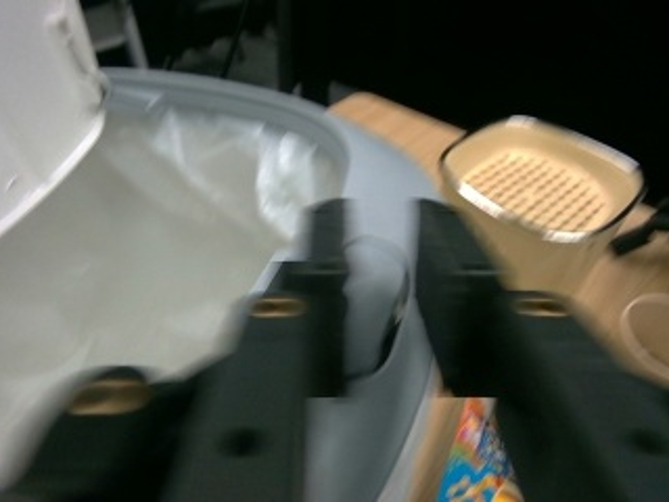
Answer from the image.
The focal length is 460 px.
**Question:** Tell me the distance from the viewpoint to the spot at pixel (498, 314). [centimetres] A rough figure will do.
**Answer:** 8 centimetres

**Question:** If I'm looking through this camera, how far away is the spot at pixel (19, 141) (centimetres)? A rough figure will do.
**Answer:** 17 centimetres

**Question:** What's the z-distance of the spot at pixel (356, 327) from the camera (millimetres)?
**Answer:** 101 millimetres

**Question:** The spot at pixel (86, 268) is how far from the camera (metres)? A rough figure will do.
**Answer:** 0.25 metres

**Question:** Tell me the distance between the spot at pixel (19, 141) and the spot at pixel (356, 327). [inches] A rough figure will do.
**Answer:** 6 inches

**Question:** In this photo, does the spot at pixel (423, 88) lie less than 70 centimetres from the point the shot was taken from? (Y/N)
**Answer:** N

